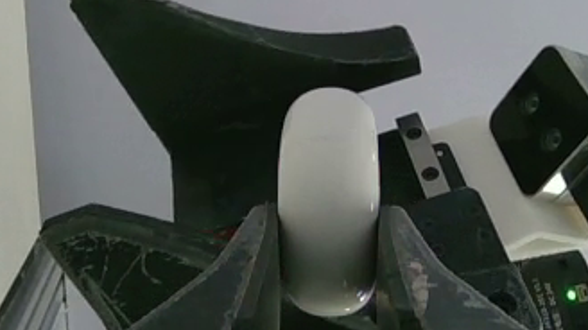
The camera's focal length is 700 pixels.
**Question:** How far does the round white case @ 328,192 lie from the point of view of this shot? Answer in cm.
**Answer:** 13.3 cm.

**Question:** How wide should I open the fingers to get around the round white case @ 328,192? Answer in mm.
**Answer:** 20 mm.

